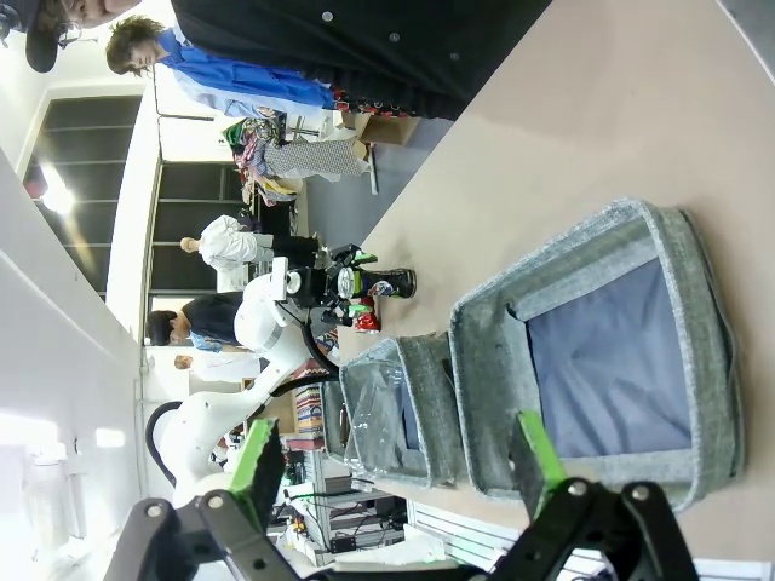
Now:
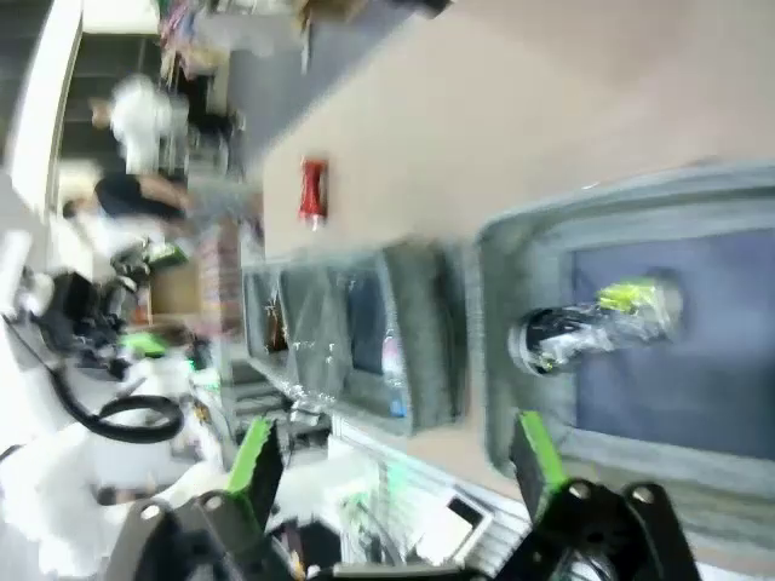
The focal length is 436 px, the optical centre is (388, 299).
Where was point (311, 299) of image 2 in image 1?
[366, 391]
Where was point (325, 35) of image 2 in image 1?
[386, 154]
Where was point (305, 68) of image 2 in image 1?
[374, 187]
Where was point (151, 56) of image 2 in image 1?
[232, 183]
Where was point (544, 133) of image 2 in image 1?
[506, 231]
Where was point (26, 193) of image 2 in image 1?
[121, 312]
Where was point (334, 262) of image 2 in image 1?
[375, 358]
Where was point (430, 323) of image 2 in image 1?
[441, 393]
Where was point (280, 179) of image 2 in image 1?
hidden
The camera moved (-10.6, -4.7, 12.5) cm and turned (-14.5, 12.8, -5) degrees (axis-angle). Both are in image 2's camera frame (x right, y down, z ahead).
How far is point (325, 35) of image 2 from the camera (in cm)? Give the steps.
Match in image 1: (386, 154)
Lens distortion: too large to triangulate
Estimated depth ≈ 252.6 cm
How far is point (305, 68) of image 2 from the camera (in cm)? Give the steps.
Match in image 1: (374, 187)
Lens distortion: too large to triangulate
Estimated depth ≈ 277.1 cm
